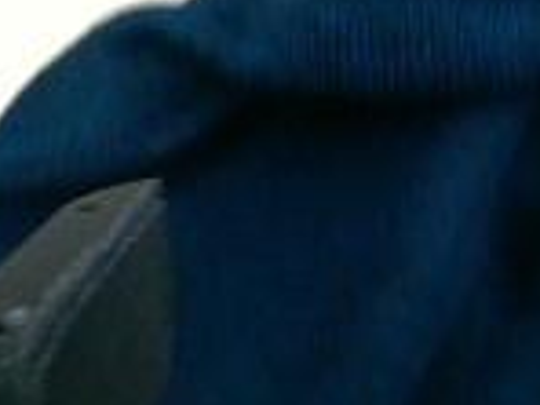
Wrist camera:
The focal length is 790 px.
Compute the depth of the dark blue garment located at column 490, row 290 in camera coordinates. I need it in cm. 17.9
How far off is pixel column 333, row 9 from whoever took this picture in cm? 18.7
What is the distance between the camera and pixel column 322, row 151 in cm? 19.3
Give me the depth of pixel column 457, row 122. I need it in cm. 18.6
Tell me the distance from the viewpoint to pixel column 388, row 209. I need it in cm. 18.4
